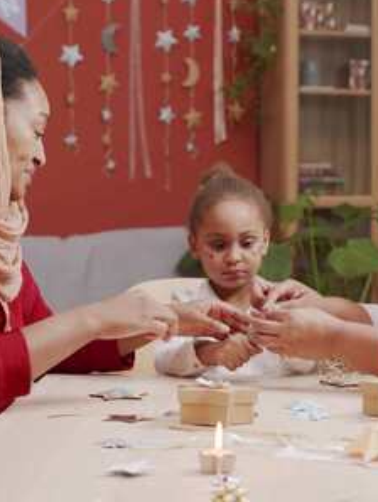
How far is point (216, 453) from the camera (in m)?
1.308
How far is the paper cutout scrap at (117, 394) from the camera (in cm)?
186.8
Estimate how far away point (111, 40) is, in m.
4.926
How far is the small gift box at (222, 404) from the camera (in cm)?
159.9
